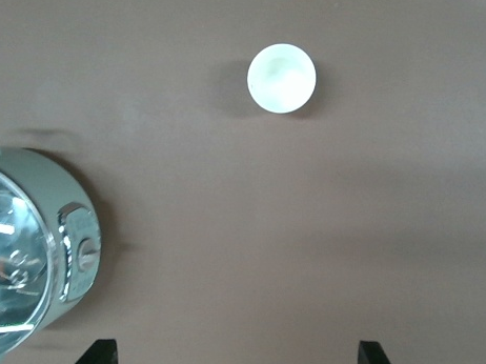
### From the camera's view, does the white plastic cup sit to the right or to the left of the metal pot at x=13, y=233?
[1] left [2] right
[2]

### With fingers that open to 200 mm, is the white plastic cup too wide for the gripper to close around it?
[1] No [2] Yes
[1]

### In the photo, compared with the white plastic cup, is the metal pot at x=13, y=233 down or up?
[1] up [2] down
[2]

